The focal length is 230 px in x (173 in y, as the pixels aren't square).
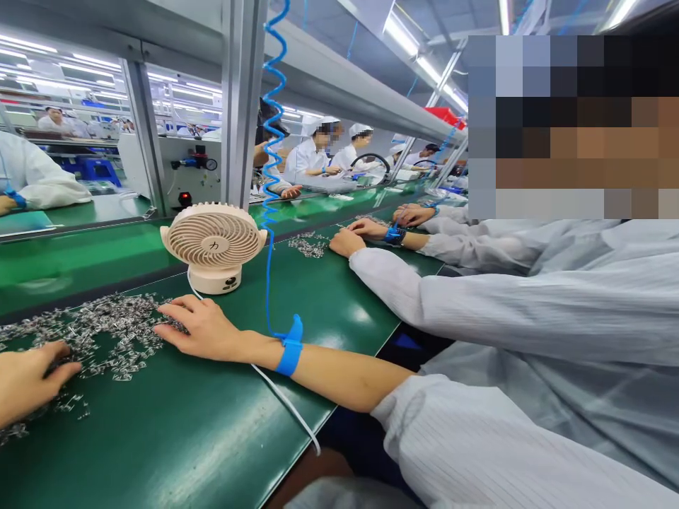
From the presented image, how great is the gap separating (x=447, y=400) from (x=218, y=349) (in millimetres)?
206

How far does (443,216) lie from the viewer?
3.424ft

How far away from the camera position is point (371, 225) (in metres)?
0.725

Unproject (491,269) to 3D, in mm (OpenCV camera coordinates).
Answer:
(398, 56, 810)

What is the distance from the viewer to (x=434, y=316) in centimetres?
37.9

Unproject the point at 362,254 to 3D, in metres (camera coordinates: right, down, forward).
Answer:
(0.043, 0.000, 0.535)

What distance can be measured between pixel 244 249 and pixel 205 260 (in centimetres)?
6.3

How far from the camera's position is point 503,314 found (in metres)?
0.342

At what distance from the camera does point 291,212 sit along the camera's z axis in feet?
3.590

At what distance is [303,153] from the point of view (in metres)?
1.812

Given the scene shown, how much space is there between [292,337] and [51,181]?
97.3 centimetres

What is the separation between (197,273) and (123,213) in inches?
28.48

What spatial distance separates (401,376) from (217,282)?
28.5 centimetres

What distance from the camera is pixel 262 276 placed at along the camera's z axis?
43.7cm

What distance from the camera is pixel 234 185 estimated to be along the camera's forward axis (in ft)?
1.233

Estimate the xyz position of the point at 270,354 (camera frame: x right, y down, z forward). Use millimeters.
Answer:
(-76, 150, 243)

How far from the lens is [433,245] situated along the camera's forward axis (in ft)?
2.459
